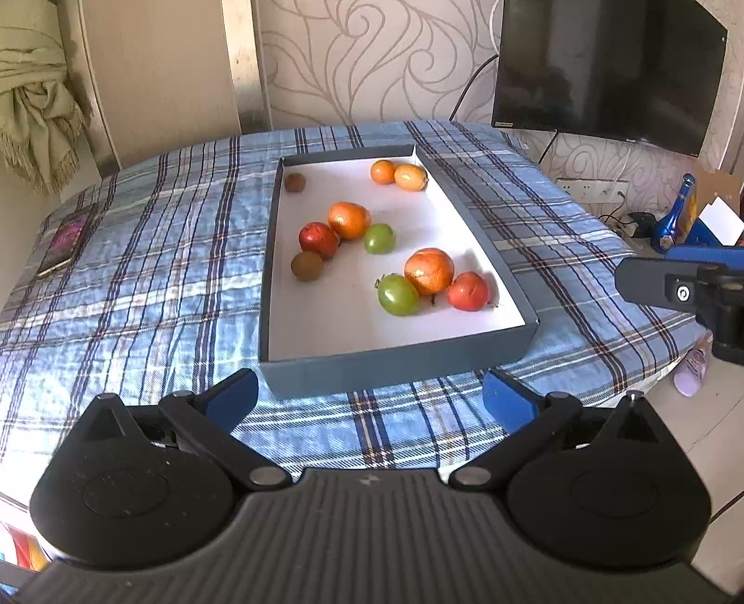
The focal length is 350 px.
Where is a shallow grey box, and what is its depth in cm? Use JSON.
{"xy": [290, 378], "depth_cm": 19.4}
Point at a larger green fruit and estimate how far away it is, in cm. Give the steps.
Position in the image: (396, 292)
Opposite edges: (395, 274), (400, 316)
Apparent span = √((400 - 395)² + (316 - 274)²) = 42 px
Physical span ≈ 3.0 cm
Depth = focal length · physical span / apparent span = 350 · 3.0 / 42 = 25.0 cm
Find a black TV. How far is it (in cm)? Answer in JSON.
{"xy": [626, 70], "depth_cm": 53.5}
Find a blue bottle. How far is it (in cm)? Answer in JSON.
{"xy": [665, 231], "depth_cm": 86.1}
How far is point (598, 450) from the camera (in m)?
0.057
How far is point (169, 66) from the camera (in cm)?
45.2
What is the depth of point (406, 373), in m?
0.210
